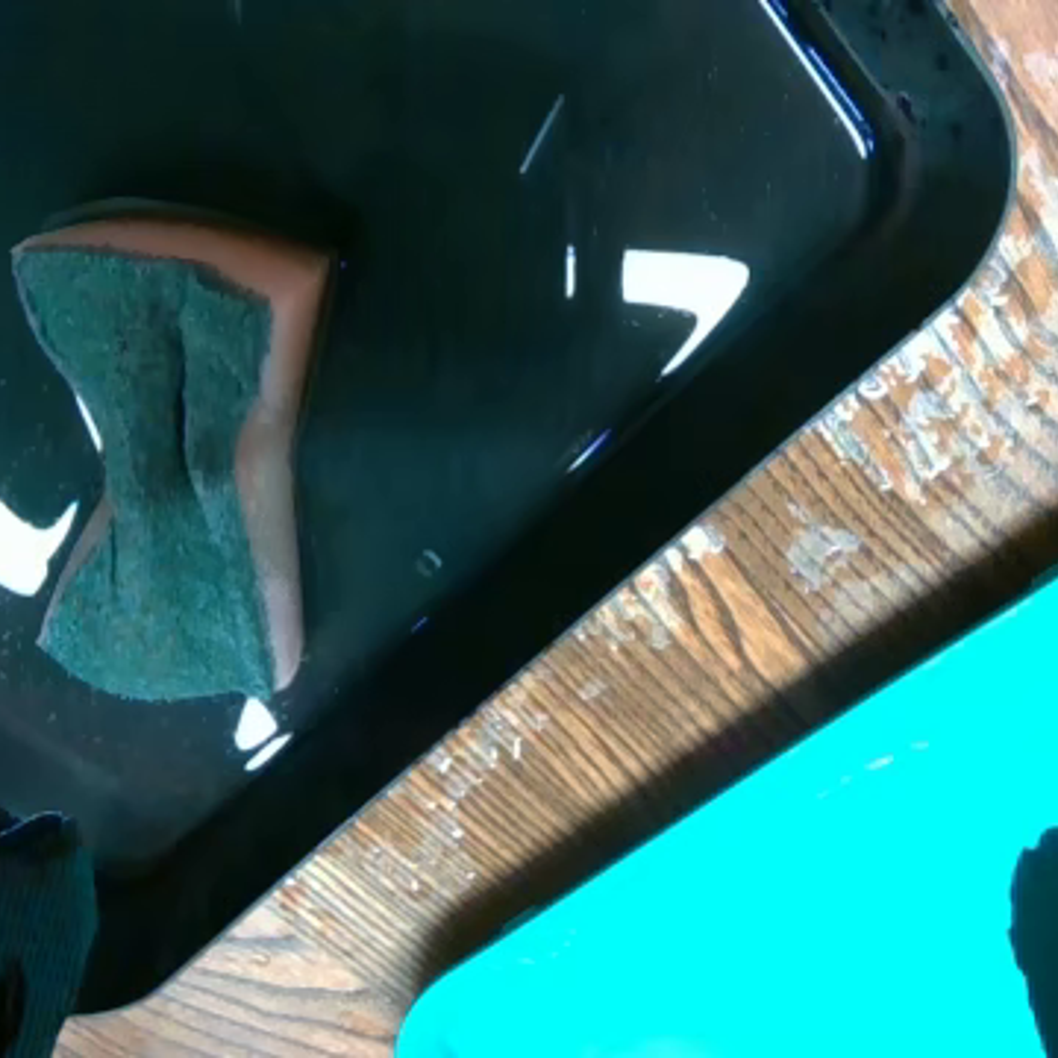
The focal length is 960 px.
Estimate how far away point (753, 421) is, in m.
0.186
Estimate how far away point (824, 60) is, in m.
0.179
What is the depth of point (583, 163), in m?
0.186
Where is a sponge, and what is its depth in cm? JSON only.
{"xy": [171, 307], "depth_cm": 16.1}
